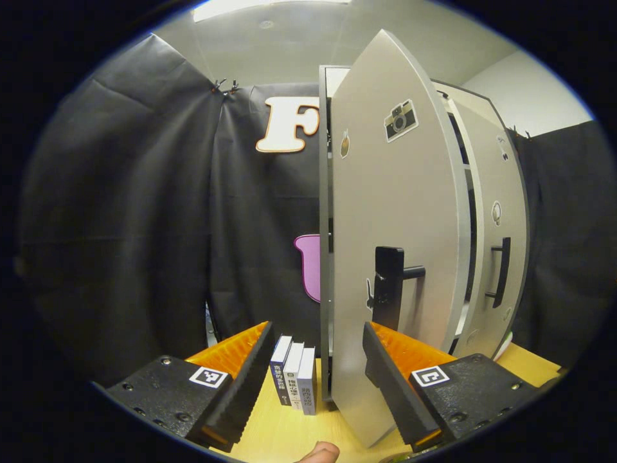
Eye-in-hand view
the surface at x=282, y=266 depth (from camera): 715mm
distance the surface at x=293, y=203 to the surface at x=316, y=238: 156mm
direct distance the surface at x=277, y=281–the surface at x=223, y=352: 643mm
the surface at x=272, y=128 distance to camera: 663mm
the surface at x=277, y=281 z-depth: 718mm
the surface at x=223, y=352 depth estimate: 91mm
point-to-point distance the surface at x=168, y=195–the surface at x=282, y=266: 464mm
